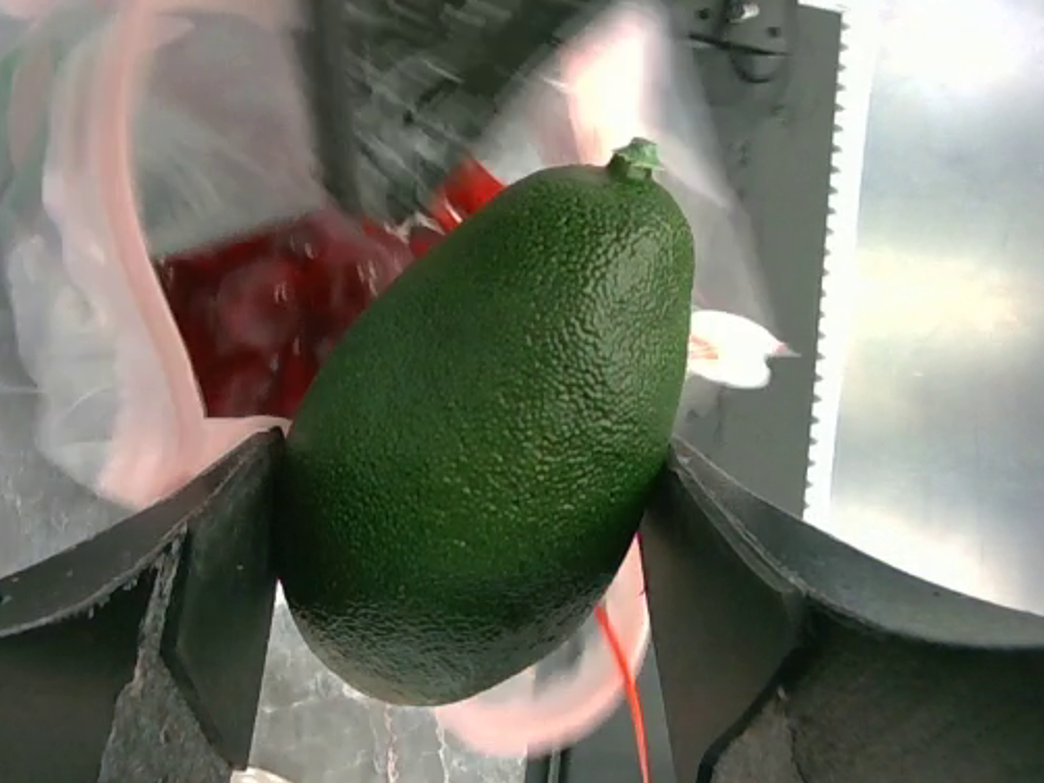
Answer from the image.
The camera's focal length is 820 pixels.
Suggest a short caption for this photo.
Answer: Avocado held between gripper fingers
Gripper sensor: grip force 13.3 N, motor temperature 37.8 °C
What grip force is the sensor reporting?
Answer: The reported grip force is 13.3 N.
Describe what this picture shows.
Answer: A dark gripper holds a green avocado with a small stem, with a blurry clear plastic bag with pink edges and something dark red behind it.
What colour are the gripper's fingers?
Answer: Black or dark grey
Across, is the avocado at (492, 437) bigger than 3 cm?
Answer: yes
